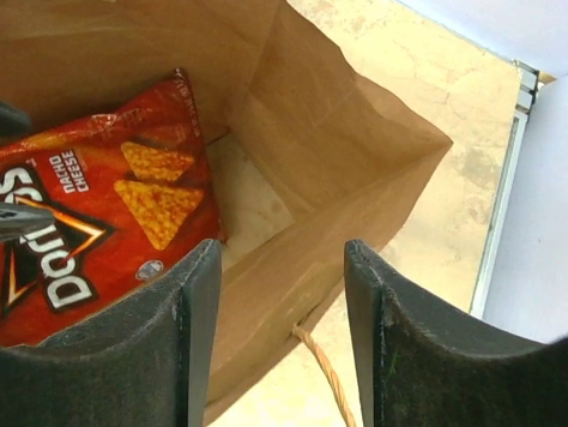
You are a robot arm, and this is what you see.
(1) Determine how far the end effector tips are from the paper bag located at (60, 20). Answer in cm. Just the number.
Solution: 19.9
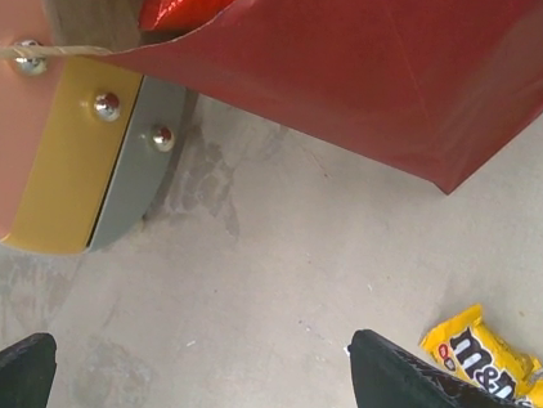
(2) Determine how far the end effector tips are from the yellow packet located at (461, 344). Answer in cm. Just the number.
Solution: 27.1
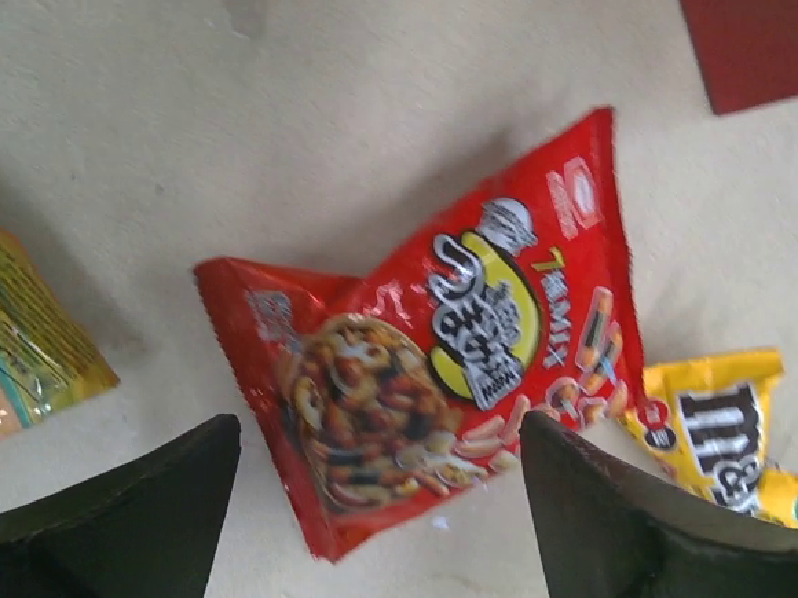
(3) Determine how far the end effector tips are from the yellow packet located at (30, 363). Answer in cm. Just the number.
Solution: 8.9
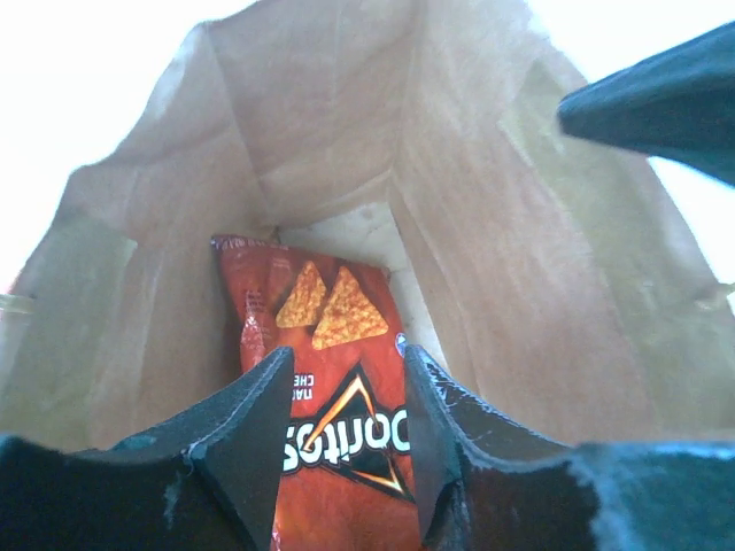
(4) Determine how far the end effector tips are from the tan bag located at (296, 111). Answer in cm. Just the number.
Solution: 16.3
